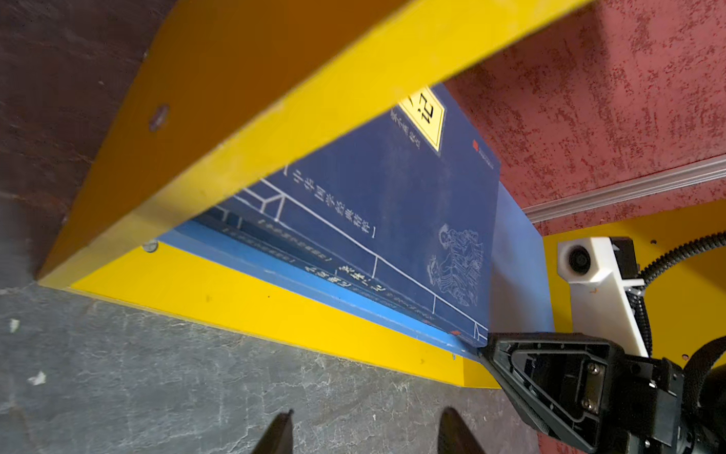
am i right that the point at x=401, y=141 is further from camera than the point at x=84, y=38 No
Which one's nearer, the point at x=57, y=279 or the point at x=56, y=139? The point at x=57, y=279
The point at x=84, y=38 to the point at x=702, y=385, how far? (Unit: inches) Roughly 18.8in
